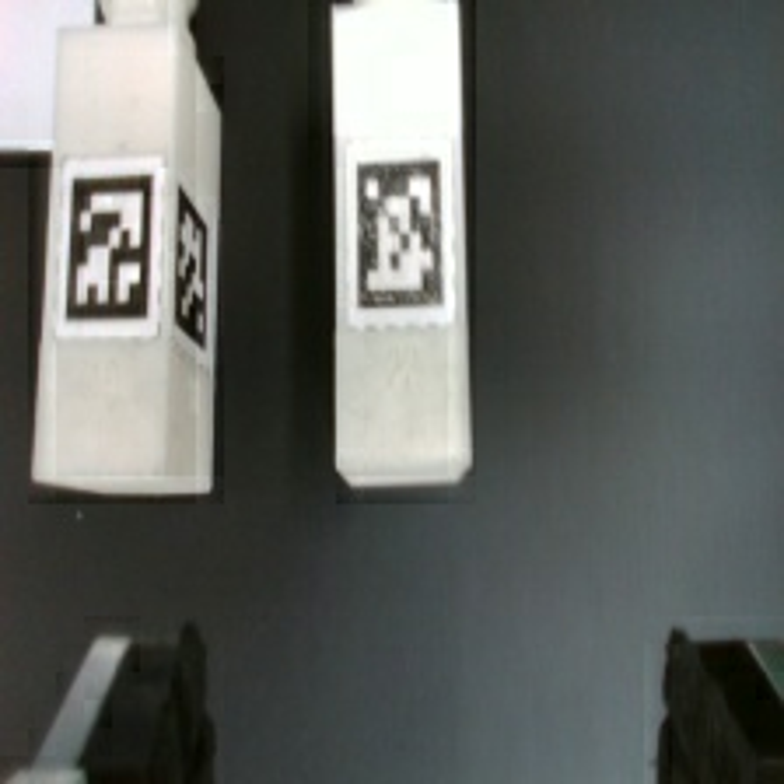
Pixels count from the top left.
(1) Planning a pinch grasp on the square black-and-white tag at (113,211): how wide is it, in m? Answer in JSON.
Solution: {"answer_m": 0.023}
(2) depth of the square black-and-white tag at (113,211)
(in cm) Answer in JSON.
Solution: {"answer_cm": 13.0}
